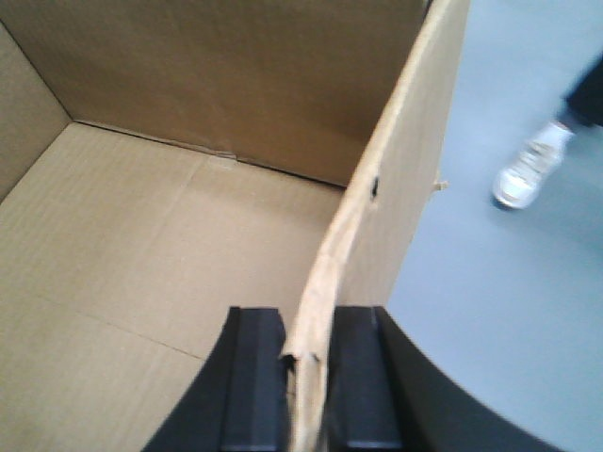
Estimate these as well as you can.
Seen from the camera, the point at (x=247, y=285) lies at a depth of 12.2 inches.
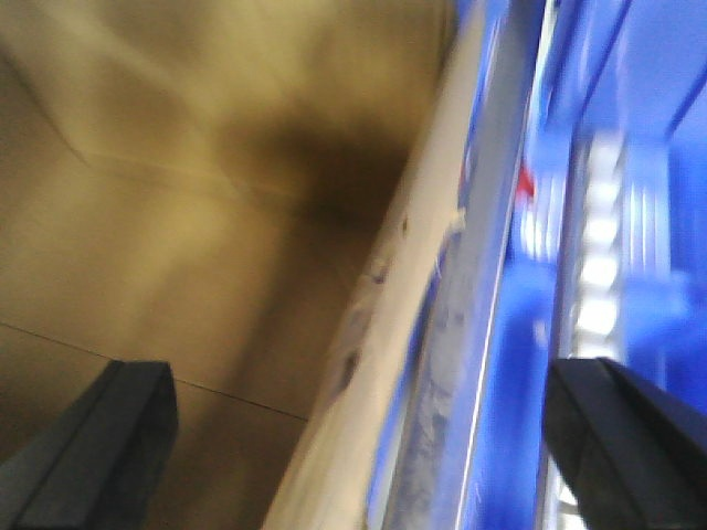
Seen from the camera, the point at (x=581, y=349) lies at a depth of 14.3 inches.
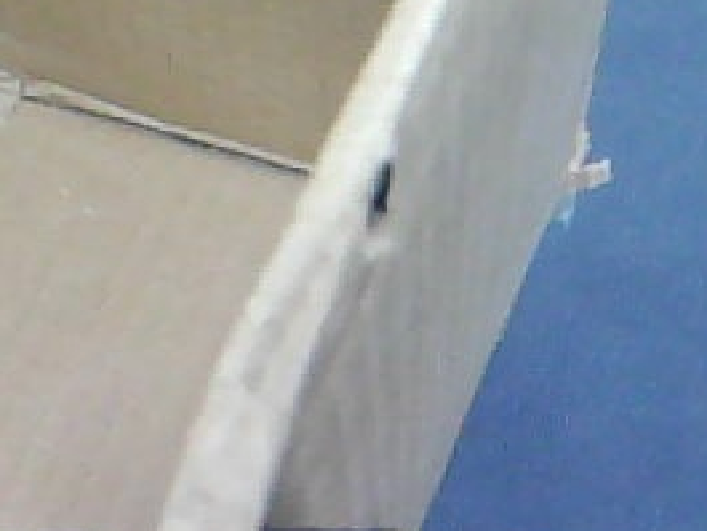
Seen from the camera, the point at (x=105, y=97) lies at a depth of 13.7 inches.
